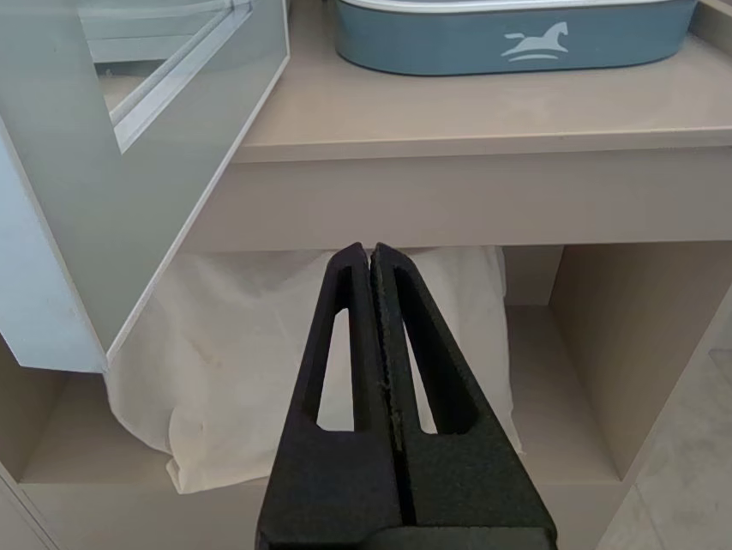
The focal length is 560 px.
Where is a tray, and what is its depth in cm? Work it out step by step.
Location: (509, 21)
Endpoints: (335, 29), (688, 29)
Apparent size = 688 − 335 = 353 px
Actual size ≈ 31.1 cm
Depth = focal length × actual size / apparent size = 560 × 31.1 / 353 = 49.3 cm
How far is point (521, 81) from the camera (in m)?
0.474
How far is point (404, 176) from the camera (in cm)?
42.5
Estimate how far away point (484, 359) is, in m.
0.701
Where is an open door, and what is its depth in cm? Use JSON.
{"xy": [30, 154], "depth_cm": 16.2}
